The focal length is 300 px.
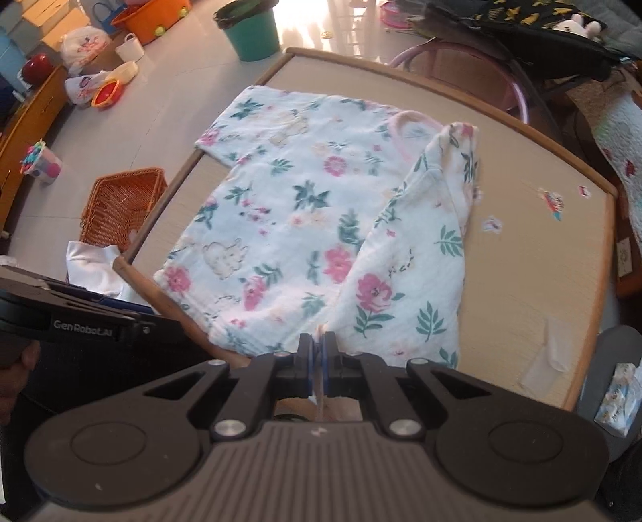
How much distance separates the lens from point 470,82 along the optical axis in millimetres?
559

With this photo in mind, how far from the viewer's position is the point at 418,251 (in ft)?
0.581

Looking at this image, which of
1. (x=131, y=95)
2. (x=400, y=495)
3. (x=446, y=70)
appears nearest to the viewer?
(x=400, y=495)

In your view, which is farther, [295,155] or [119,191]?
[119,191]

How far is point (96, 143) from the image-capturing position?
107.5 centimetres

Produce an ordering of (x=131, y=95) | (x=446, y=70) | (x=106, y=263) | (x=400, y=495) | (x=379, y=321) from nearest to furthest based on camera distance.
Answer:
(x=400, y=495)
(x=379, y=321)
(x=446, y=70)
(x=106, y=263)
(x=131, y=95)

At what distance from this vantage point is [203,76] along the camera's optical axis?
1063mm

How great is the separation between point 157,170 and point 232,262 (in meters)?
0.601

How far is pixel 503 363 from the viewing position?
208 millimetres

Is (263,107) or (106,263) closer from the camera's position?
(263,107)

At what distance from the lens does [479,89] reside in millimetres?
554

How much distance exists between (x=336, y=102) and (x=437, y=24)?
0.311m

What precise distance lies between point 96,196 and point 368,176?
2.626 ft

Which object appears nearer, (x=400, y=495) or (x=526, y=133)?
(x=400, y=495)

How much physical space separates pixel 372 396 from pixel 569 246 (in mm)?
300

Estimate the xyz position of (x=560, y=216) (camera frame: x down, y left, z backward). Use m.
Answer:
(-0.055, -0.260, -0.236)

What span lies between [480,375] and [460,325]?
4.6cm

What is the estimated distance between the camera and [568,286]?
217 millimetres

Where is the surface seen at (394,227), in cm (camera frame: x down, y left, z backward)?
(-2.5, -4.8, -17.9)

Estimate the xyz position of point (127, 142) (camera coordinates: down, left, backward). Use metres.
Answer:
(-0.542, 0.819, -1.019)

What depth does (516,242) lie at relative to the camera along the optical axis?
23.6cm

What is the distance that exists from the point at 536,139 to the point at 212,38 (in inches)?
64.06

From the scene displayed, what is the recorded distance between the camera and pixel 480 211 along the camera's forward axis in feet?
0.812
